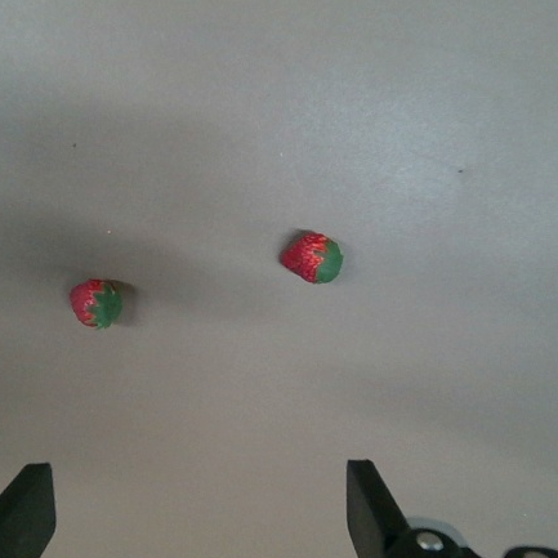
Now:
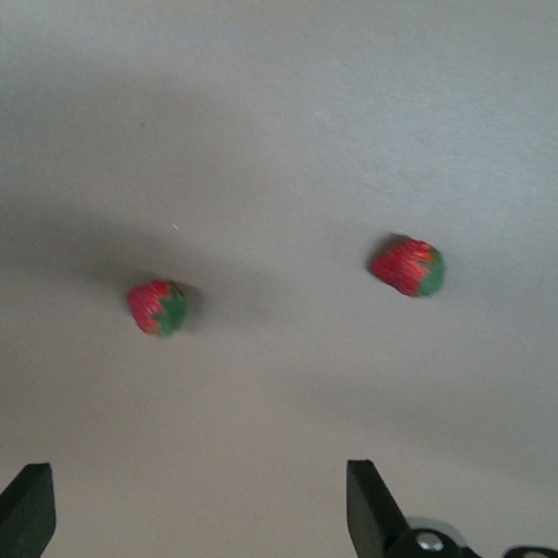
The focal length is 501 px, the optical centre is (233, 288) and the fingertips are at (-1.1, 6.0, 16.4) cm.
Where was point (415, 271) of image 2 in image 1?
[314, 260]
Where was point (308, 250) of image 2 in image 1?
[224, 246]
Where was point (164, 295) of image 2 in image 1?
[99, 291]
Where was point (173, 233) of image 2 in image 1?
[107, 237]
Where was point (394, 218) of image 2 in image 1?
[296, 214]
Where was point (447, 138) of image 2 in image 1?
[336, 144]
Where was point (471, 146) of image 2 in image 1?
[357, 150]
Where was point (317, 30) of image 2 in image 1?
[218, 59]
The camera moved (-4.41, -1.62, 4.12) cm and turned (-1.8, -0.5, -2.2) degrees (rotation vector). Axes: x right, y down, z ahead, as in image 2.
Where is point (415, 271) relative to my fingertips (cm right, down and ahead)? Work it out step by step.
In image 1: (314, 260)
Lens distortion: small
Without the rotation = (314, 260) rotated by (1.8, 0.5, 2.2) degrees = (320, 247)
Disparity in x = 320 - 415 = -95 px
Pixels from centre = 320 - 233 = 87 px
Depth = (focal length * move right - pixels from centre * move ahead) / disparity = (501 * (-4.41) - 87 * 4.12) / (-95) = (-2209.41 - 358.44) / (-95) = -2567.85 / (-95) = 27.0 cm
Right of the camera = (x - centre x) * depth / focal length = (415 - 233) * 27.0 / 501 = 9.8 cm
Down from the camera = (y - centre y) * depth / focal length = (271 - 288) * 27.0 / 501 = -0.9 cm
From the fingertips = (right, down, depth) - fingertips = (9.8, -0.9, 27.0) - (-1.1, 6.0, 16.4) = (10.9, -6.9, 10.6) cm
Between the fingers? no
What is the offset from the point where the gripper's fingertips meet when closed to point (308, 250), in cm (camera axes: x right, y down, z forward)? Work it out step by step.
In image 1: (224, 246)
Lens distortion: small
Without the rotation = (224, 246) rotated by (1.8, 0.5, 2.2) degrees = (230, 230)
Disparity in x = 230 - 308 = -78 px
Pixels from centre = 230 - 233 = -3 px
Depth = (focal length * move right - pixels from centre * move ahead) / disparity = (501 * (-4.41) - (-3) * 4.12) / (-78) = (-2209.41 - (-12.36)) / (-78) = -2197.05 / (-78) = 28.2 cm
Right of the camera = (x - centre x) * depth / focal length = (308 - 233) * 28.2 / 501 = 4.2 cm
Down from the camera = (y - centre y) * depth / focal length = (250 - 288) * 28.2 / 501 = -2.1 cm
From the fingertips = (right, down, depth) - fingertips = (4.2, -2.1, 28.2) - (-1.1, 6.0, 16.4) = (5.3, -8.1, 11.8) cm
Between the fingers? no
